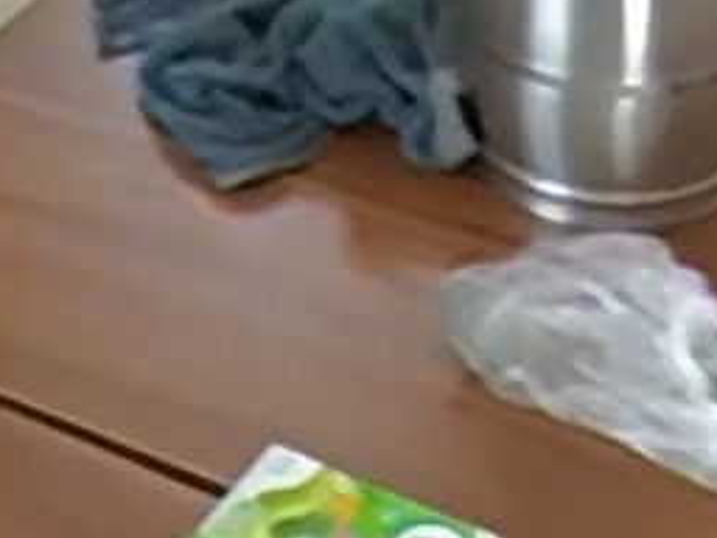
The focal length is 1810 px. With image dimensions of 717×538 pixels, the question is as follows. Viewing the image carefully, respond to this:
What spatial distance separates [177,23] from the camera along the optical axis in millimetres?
1023

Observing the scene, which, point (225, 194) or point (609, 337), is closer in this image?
point (609, 337)

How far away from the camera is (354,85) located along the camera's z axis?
956 millimetres

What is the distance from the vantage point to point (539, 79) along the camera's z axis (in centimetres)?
88.6

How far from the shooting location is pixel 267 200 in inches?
37.08

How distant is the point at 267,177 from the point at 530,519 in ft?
0.86

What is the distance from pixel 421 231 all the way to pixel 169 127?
15.3 cm

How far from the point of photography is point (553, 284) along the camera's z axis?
0.81 metres

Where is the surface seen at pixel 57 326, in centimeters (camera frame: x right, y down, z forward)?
(-15.2, 2.9, 90.8)

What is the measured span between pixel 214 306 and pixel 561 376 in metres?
0.19

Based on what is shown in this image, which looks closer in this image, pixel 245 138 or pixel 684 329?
pixel 684 329

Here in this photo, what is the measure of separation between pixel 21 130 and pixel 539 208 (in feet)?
0.93

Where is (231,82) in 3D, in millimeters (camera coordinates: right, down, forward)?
(-69, -100, 973)

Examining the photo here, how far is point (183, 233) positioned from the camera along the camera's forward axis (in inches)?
36.74

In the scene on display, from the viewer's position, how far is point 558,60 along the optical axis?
0.88 metres

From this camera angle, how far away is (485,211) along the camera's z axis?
36.39 inches

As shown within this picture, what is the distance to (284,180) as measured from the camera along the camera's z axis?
0.95 meters

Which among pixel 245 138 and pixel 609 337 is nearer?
pixel 609 337

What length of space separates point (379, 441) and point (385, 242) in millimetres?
129

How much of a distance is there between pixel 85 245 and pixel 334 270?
132 millimetres

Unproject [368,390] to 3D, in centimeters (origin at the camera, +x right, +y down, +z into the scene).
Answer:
(0.5, 5.8, 85.9)
